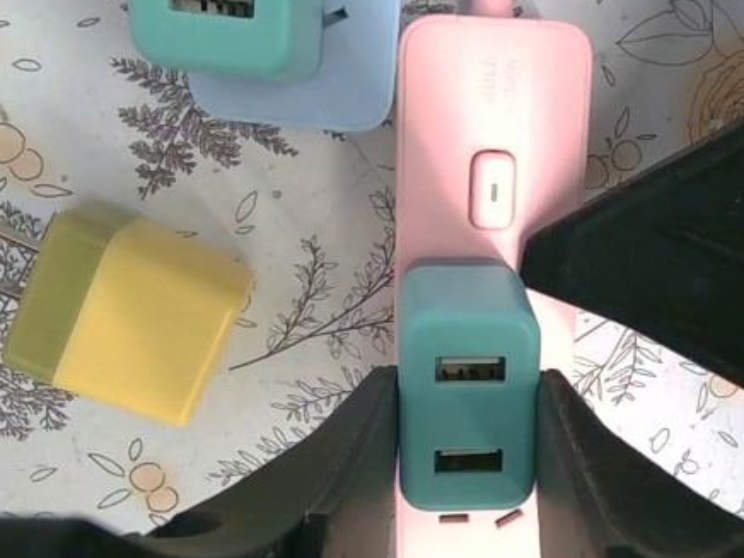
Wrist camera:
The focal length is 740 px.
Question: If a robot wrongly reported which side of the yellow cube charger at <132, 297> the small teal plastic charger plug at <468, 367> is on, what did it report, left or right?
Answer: left

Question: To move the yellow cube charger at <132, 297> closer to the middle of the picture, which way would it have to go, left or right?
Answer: right

